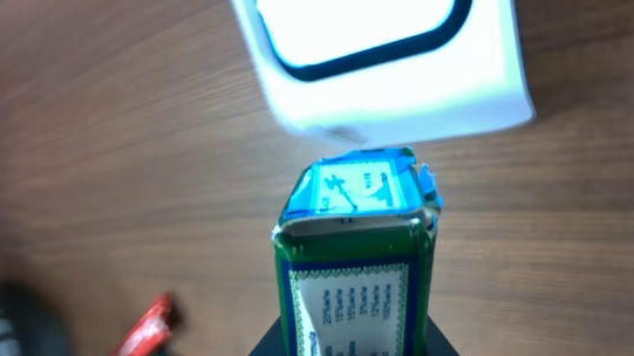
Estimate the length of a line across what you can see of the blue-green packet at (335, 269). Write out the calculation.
Physical size ≈ 2.4 cm
Edge pixels: (277, 269), (430, 269)
Size in pixels = 430 − 277 = 153 px
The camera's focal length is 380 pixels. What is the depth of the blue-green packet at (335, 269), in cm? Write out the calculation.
Depth = focal length × physical size / size in pixels = 380 × 2.4 / 153 = 6.0 cm
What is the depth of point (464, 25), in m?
0.108
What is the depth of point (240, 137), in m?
0.247
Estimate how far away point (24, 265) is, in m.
0.440
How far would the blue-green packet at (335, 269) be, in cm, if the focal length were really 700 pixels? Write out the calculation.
Depth = focal length × physical size / size in pixels = 700 × 2.4 / 153 = 11.0 cm
